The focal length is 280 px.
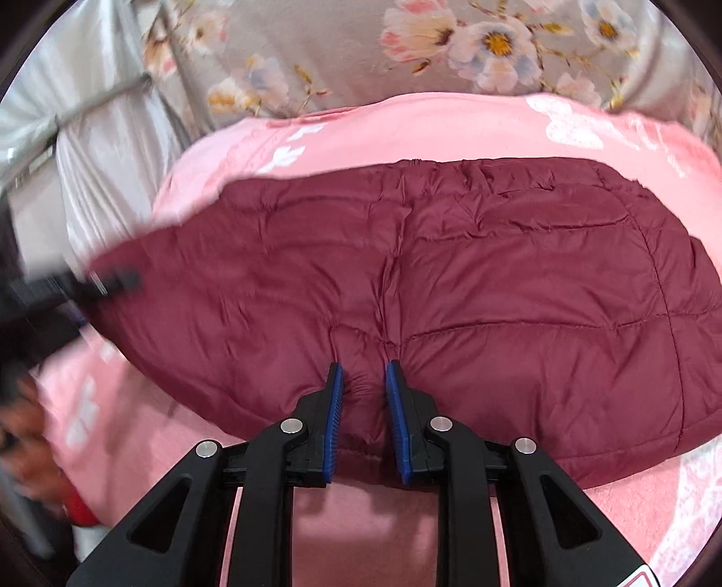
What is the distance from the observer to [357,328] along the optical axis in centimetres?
14.3

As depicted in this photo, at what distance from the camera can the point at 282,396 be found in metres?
0.125

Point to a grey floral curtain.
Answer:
(406, 54)

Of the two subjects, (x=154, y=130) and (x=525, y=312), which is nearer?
(x=525, y=312)

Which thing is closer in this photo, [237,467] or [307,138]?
[237,467]

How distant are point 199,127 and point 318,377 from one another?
3.056 ft

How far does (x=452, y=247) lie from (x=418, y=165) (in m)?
0.119

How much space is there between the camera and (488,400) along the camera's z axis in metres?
0.103

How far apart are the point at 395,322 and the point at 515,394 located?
6.9cm

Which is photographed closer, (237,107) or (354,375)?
(354,375)

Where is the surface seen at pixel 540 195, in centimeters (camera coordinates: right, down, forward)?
(13.7, -8.3, 17.2)

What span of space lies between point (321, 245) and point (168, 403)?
0.608 ft

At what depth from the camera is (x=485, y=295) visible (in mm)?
133

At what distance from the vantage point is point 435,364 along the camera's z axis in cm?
12.0

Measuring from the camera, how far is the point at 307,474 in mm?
62

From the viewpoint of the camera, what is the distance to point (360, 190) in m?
0.228

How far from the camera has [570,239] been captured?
14.2 cm

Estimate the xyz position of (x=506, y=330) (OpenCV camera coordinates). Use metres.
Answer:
(0.068, 0.013, 0.119)

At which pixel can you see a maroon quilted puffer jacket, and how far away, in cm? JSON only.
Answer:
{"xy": [474, 280], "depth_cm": 14.1}
